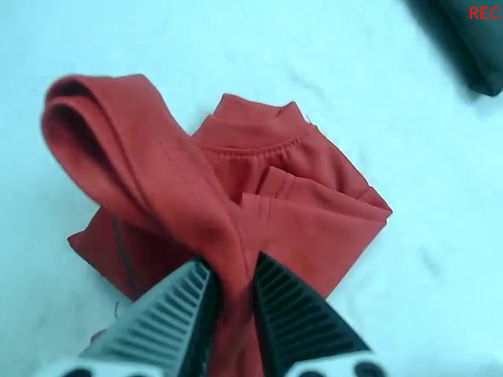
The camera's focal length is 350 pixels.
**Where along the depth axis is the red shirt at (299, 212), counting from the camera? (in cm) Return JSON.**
{"value_cm": 17.7}

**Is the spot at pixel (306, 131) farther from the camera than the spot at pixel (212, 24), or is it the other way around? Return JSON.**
{"value": "spot at pixel (212, 24)"}

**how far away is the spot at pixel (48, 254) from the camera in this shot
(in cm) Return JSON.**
{"value_cm": 24.4}

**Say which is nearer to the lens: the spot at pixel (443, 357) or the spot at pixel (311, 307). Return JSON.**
{"value": "spot at pixel (311, 307)"}

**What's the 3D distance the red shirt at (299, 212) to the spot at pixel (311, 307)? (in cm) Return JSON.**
{"value_cm": 8.3}

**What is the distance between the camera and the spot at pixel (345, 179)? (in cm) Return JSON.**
{"value_cm": 19.2}

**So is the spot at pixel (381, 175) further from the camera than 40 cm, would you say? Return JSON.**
{"value": false}

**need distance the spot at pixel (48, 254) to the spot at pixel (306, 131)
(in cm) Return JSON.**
{"value_cm": 19.2}

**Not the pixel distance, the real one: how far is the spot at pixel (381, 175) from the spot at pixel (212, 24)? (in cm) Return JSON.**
{"value_cm": 15.1}

